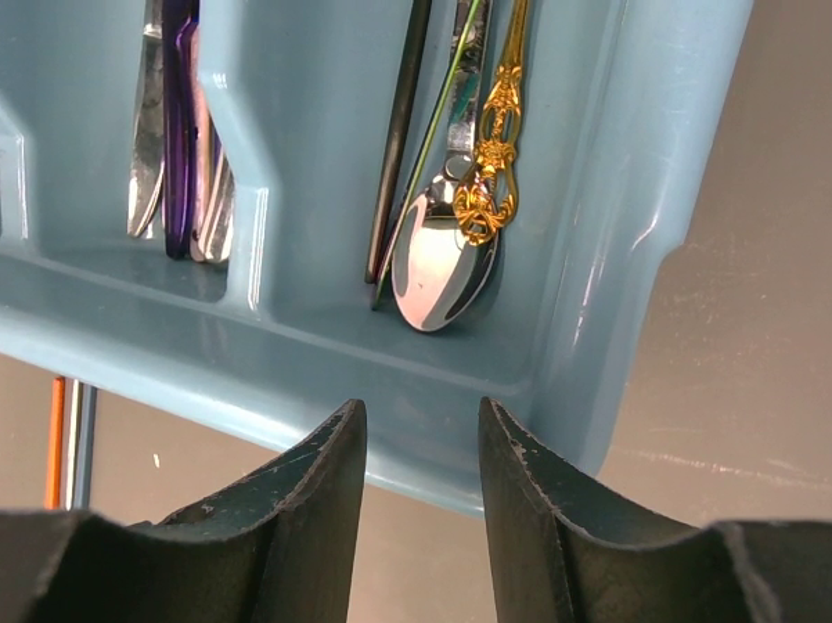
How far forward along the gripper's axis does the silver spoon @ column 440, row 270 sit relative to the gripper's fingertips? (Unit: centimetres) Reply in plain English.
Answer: 7.5 centimeters ahead.
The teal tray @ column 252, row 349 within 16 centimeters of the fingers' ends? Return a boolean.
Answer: True
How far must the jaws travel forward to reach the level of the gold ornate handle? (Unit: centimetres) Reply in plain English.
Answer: Around 9.1 centimeters to go.
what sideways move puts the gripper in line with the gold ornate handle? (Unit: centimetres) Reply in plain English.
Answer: My estimate is 2.2 centimeters to the right.
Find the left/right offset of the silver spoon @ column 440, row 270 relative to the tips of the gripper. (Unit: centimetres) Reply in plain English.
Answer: About 0.6 centimeters to the right.
